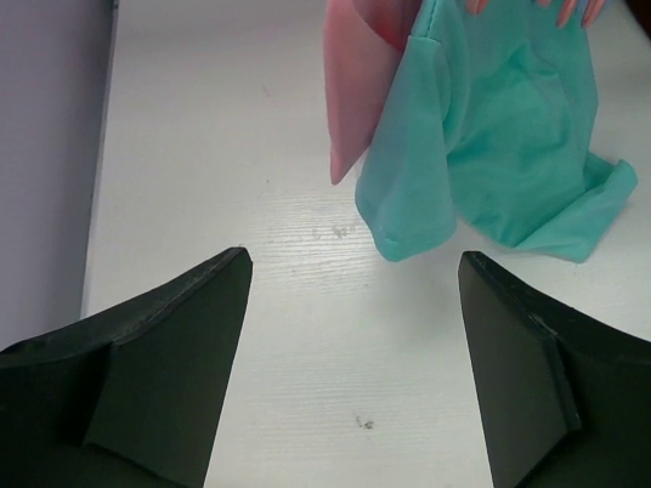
Q1. How should I move, left or right, to get my gripper in line with the teal garment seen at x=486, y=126?
A1. To line up with the teal garment, the gripper must shift right.

Q2. Is the teal garment beyond where the jaws end up after a 50 centimeters advance along their pointing direction?
A2. no

